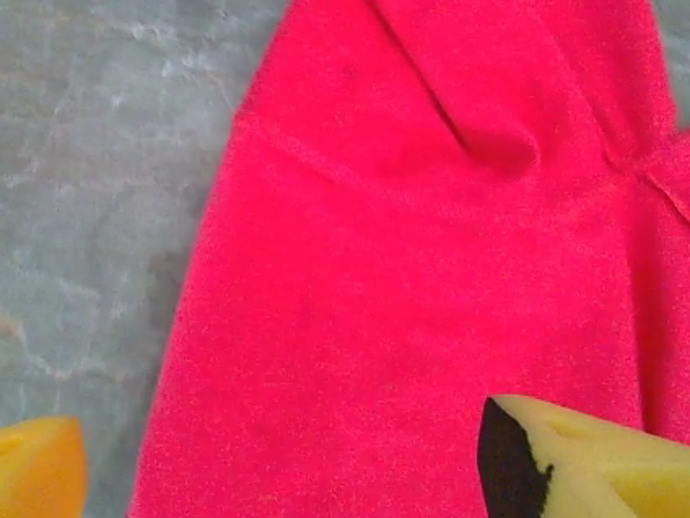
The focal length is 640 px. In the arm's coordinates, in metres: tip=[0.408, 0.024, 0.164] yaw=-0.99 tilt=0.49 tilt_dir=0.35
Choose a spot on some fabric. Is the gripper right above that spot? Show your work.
Fabric: at (466, 209)
Where the gripper would land: (238, 302)
Offset right in the image ≈ 0.084 m
Offset up in the image ≈ 0.031 m
Image right, in the arm's axes = (cos(yaw), sin(yaw)) = (cos(-0.99), sin(-0.99)) = (0.549, -0.836)
Image up, in the arm's axes = (-sin(yaw), cos(yaw)) = (0.836, 0.549)
Move = offset right · image right + offset up · image up = 0.084 · (0.549, -0.836) + 0.031 · (0.836, 0.549) = (0.072, -0.053) m
New position = tip + move = (0.408, 0.024) + (0.072, -0.053) = (0.480, -0.029) m
Length of the move = √(0.072² + (-0.053)²) = 0.089 m
Lined up (within 0.02 m)? 0.089 ≥ 0.02, so no
